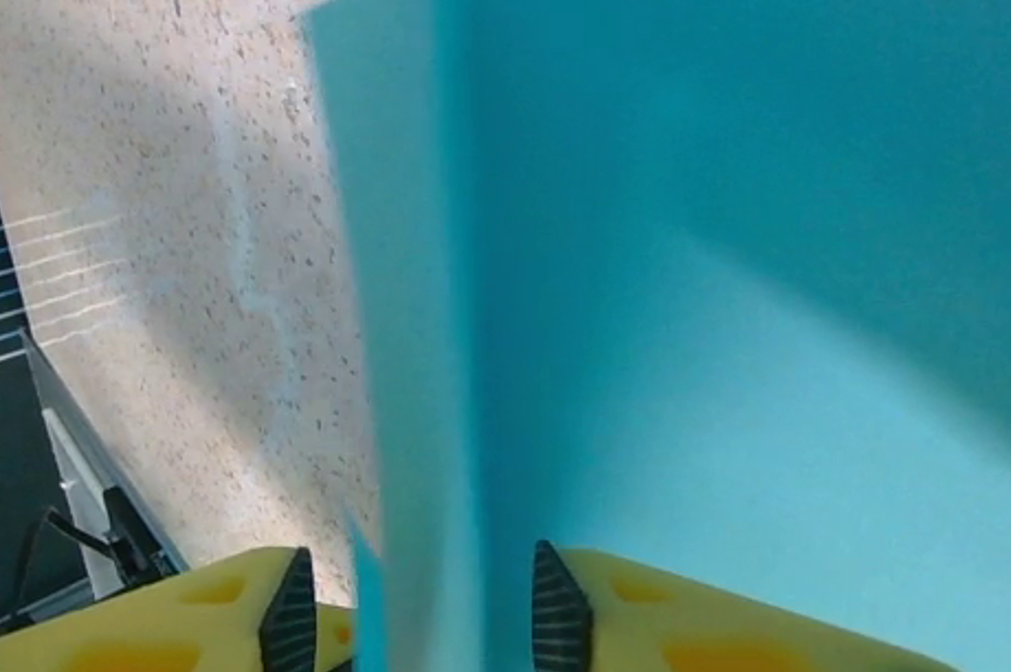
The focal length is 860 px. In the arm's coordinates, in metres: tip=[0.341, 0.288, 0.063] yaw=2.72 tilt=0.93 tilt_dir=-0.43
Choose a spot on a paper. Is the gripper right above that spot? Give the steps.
Paper: pixel (761, 284)
Spot straight below the gripper: (729, 408)
Error right in the image ≈ 0.001 m
Error up in the image ≈ 0.020 m
Image right, in the arm's axes = (cos(yaw), sin(yaw)) = (cos(2.72), sin(2.72)) = (-0.912, 0.409)
Image up, in the arm's axes = (-sin(yaw), cos(yaw)) = (-0.409, -0.912)
Move = error right × image right + error up × image up = 0.001 × (-0.912, 0.409) + 0.020 × (-0.409, -0.912) = (-0.009, -0.018) m
Target = tip + move = (0.341, 0.288) + (-0.009, -0.018) = (0.332, 0.270) m
Distance to move = √((-0.009)² + (-0.018)²) = 0.02012 m
Lined up (within 0.02 m)? 0.02012 ≥ 0.02, so no
